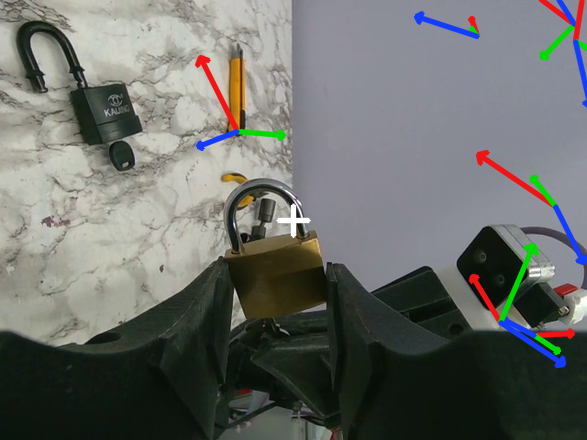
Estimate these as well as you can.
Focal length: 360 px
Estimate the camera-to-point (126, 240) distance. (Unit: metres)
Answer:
0.380
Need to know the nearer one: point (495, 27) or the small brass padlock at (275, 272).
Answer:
small brass padlock at (275, 272)
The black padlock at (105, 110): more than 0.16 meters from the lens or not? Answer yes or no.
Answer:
yes
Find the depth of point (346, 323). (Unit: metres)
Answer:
0.082
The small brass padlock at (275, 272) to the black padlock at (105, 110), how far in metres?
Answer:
0.270
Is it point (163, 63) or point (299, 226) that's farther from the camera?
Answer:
point (163, 63)
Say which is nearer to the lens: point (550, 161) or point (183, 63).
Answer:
point (183, 63)
